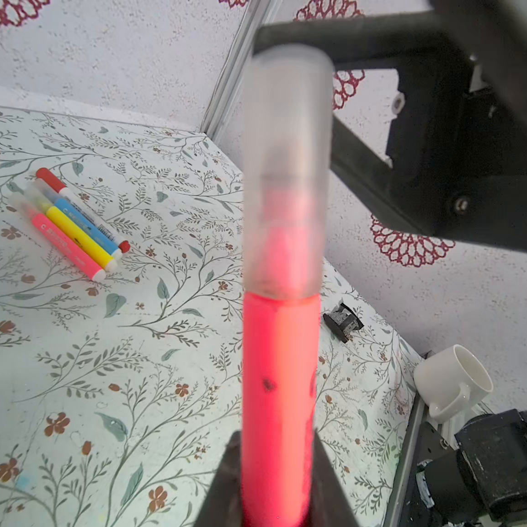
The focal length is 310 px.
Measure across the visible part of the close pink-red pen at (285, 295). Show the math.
Physical span: about 1.4 cm
Edges: (245, 294), (319, 296)
Apparent span = sqrt((319 - 245)^2 + (296 - 294)^2) = 74 px
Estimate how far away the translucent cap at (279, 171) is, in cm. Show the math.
Physical span: about 1.4 cm
Edges: (244, 170), (327, 173)
Apparent span = sqrt((327 - 244)^2 + (173 - 170)^2) = 83 px
Distance from the camera = focal length * physical span / apparent span = 310 * 1.4 / 83 = 5.2 cm
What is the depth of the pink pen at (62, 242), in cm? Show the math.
Physical span: about 13.9 cm
Edges: (10, 194), (103, 280)
Apparent span = sqrt((103 - 10)^2 + (280 - 194)^2) = 127 px
Distance from the camera = focal length * physical span / apparent span = 310 * 13.9 / 127 = 33.9 cm
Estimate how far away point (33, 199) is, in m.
0.35
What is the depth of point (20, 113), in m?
0.46
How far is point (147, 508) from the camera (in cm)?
23.8
